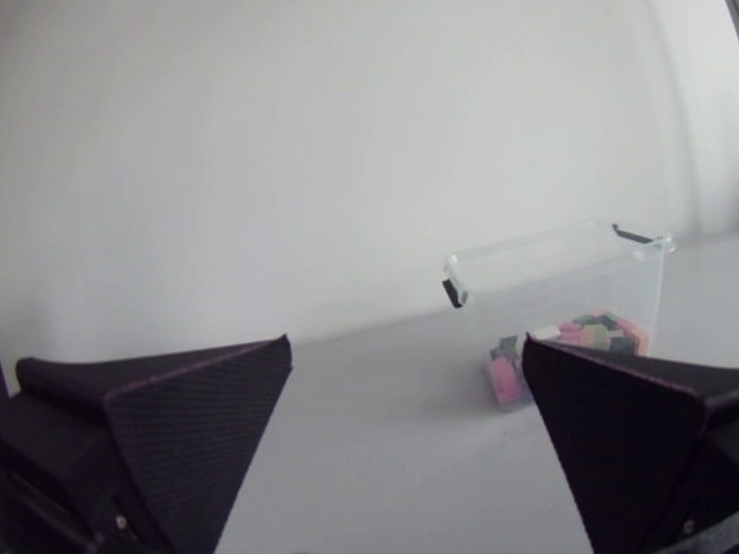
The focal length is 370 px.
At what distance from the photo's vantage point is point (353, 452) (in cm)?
43.1

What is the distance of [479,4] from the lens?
635 millimetres

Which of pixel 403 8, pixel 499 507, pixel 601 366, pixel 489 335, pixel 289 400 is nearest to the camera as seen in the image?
pixel 601 366

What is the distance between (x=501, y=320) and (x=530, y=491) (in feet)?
0.60

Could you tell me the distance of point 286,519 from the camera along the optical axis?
0.34 m

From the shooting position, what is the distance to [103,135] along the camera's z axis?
69.1 cm

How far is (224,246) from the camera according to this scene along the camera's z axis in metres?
0.76

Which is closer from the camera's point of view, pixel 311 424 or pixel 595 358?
pixel 595 358

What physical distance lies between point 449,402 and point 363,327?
363 mm

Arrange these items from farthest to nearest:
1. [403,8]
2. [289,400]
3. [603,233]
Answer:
[403,8]
[289,400]
[603,233]

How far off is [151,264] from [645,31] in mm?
1438

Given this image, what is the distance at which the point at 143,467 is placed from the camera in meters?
0.05

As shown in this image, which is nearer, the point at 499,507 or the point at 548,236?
the point at 499,507

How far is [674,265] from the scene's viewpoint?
0.62 metres

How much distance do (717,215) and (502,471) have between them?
1121mm

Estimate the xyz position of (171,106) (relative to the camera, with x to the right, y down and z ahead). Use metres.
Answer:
(-0.460, -0.373, 0.684)

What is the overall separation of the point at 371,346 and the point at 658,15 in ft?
4.01

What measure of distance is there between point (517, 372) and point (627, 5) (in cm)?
102.7

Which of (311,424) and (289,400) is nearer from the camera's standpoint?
(311,424)

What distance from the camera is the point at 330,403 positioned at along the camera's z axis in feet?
1.82

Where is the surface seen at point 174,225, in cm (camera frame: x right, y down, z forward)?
(-44.7, -11.0, 75.1)

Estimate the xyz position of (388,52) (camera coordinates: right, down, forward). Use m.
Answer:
(0.032, -0.468, 0.669)

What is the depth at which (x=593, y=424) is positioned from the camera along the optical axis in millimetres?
62
